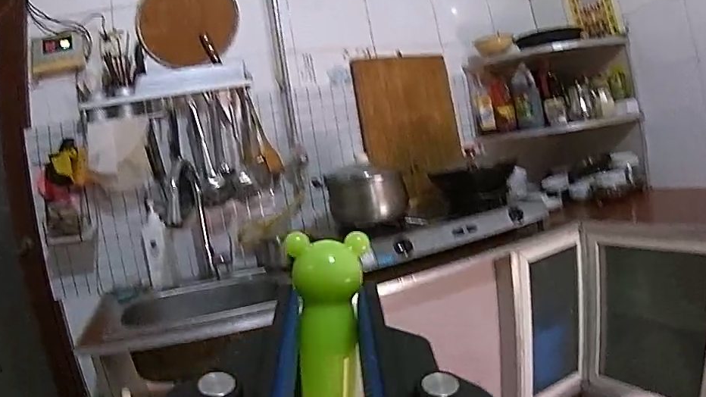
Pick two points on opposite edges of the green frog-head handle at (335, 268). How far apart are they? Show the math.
True span ≈ 1.8 cm
Edges: (293, 269), (361, 268)
Span in the image = √((361 − 293)² + (269 − 268)²) = 68 px
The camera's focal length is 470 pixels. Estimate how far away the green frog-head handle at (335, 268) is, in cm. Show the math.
Depth = focal length × true span ÷ span in the image = 470 × 1.8 ÷ 68 = 12.4 cm
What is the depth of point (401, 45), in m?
1.82
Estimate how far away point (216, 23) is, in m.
1.56
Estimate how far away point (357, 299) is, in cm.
11.6
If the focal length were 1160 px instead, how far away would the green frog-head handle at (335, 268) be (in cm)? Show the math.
Depth = focal length × true span ÷ span in the image = 1160 × 1.8 ÷ 68 = 30.7 cm
